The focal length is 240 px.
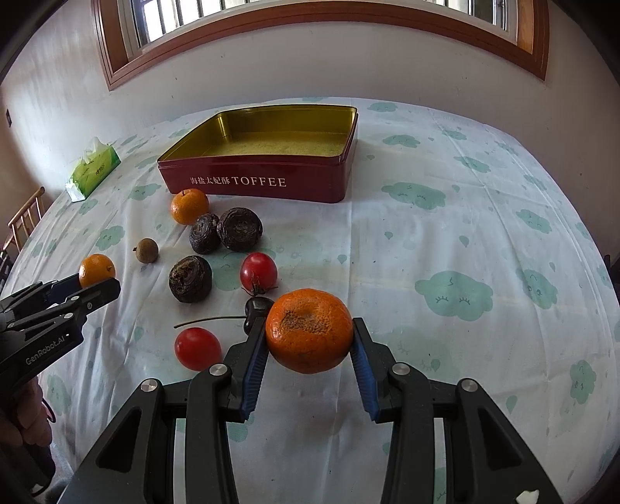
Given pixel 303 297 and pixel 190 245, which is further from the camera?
pixel 190 245

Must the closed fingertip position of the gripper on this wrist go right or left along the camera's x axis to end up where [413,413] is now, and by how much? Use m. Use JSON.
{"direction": "right", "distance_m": 0.028}

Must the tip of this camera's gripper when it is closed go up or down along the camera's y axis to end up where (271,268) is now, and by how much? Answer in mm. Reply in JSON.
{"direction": "up", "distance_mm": 33}

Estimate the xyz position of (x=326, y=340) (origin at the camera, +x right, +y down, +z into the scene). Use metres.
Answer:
(0.007, 0.032, 0.093)

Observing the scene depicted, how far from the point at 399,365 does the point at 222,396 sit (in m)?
0.061

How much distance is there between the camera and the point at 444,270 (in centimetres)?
17.4

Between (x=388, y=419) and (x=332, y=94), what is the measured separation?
71.6 cm

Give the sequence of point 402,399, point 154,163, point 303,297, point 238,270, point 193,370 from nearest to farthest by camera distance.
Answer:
1. point 402,399
2. point 303,297
3. point 193,370
4. point 238,270
5. point 154,163

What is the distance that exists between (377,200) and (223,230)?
0.151 meters

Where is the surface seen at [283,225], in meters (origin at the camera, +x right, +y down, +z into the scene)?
(-0.024, -0.035, 0.216)

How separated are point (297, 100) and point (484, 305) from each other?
542mm

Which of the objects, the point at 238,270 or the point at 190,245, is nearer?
the point at 238,270

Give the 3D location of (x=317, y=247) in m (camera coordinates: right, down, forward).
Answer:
(0.007, -0.013, 0.197)

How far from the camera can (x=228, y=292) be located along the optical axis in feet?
0.581

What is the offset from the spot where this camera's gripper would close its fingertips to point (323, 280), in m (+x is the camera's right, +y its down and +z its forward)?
(0.010, -0.024, 0.049)

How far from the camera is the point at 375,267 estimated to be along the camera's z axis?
0.594ft

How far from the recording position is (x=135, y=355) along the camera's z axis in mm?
145

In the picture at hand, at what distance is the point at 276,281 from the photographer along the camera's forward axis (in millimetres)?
181

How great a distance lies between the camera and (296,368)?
0.098 meters

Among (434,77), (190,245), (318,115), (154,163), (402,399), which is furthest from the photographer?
(434,77)

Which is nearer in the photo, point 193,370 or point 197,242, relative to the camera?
point 193,370

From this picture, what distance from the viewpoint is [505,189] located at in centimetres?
24.2

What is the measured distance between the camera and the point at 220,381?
68 mm

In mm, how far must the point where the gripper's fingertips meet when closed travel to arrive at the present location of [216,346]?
61

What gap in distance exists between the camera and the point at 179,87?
1.809 feet

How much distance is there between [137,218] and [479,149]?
0.560 m

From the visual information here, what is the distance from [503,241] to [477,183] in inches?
4.14
